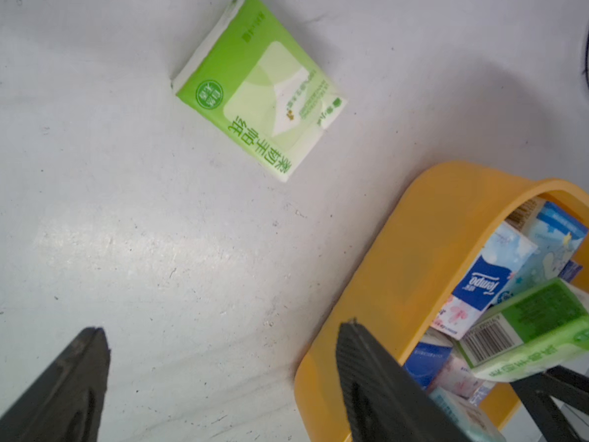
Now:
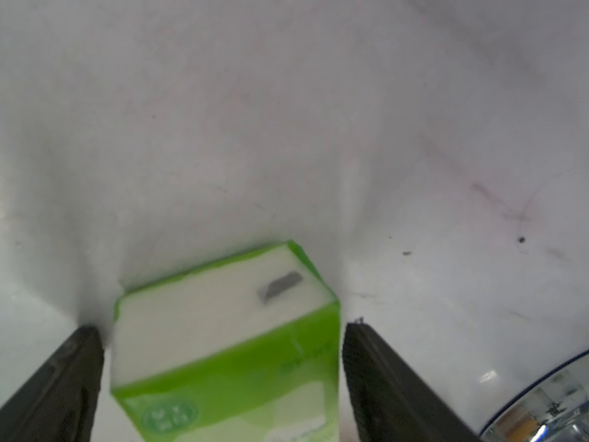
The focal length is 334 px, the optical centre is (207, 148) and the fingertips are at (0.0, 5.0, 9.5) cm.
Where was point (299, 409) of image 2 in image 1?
[281, 66]
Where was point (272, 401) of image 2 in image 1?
[257, 63]
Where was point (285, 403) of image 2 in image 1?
[266, 63]
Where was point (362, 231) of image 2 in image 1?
out of view
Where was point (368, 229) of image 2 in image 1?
out of view
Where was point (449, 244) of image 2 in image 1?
out of view
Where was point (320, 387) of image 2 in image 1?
[280, 45]
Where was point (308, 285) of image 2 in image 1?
out of view
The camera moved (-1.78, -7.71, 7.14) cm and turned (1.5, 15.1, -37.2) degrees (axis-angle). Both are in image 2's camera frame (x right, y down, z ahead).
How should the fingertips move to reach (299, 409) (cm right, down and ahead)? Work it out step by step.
In image 1: (281, 66)
Lens distortion: small
With the camera's turn undone = (281, 66) rotated by (-1.5, -15.1, 37.2) degrees = (228, 109)
Parallax in y = 109 - 409 = -300 px
Pixels from centre = 109 - 148 = -39 px
Depth = (focal length × move down - pixels from centre × move ahead) / parallax = (334 × (-7.71) - (-39) × 7.14) / (-300) = (-2575.14 - (-278.46)) / (-300) = -2296.68 / (-300) = 7.7 cm
Right of the camera ≈ 2.1 cm
Down from the camera ≈ 5.6 cm
From the fingertips = (right, down, depth) - fingertips = (2.1, 5.6, 7.7) - (0.0, 5.0, 9.5) = (2.1, 0.6, -1.8) cm
Between the fingers? maybe
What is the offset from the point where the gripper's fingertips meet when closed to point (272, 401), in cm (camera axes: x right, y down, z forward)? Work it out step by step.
In image 1: (257, 63)
Lens distortion: small
With the camera's turn undone = (257, 63) rotated by (-1.5, -15.1, 37.2) degrees = (212, 92)
Parallax in y = 92 - 401 = -309 px
Pixels from centre = 92 - 148 = -56 px
Depth = (focal length × move down - pixels from centre × move ahead) / parallax = (334 × (-7.71) - (-56) × 7.14) / (-309) = (-2575.14 - (-399.84)) / (-309) = -2175.3 / (-309) = 7.0 cm
Right of the camera ≈ 1.4 cm
Down from the camera ≈ 5.0 cm
From the fingertips = (right, down, depth) - fingertips = (1.4, 5.0, 7.0) - (0.0, 5.0, 9.5) = (1.4, 0.0, -2.5) cm
Between the fingers? maybe
